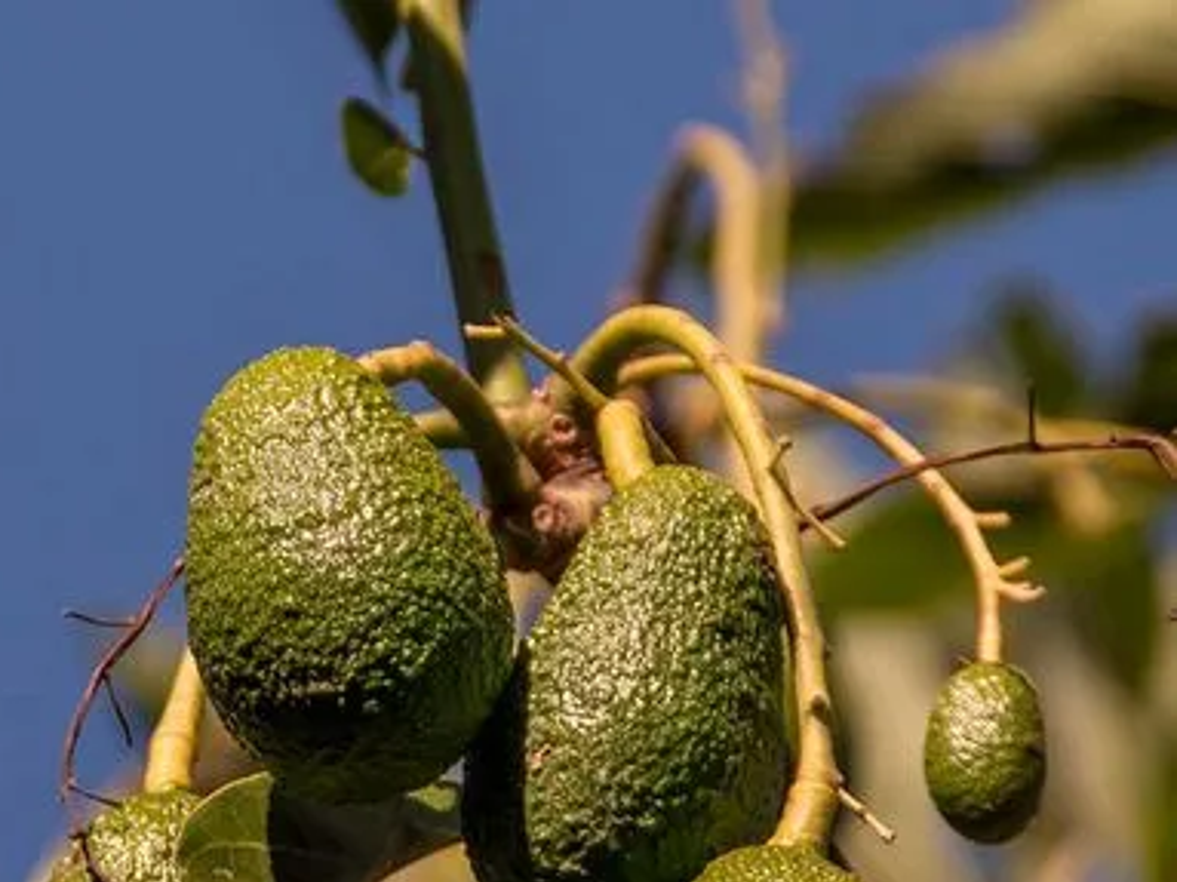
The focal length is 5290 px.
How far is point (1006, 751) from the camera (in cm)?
109.6
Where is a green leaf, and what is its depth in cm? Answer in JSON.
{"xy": [299, 858], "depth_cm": 111.2}
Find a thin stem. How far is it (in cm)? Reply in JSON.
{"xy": [782, 533], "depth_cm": 109.3}
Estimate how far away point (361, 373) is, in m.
1.094
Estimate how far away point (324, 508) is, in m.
1.066
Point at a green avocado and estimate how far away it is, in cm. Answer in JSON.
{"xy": [637, 720], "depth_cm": 106.1}
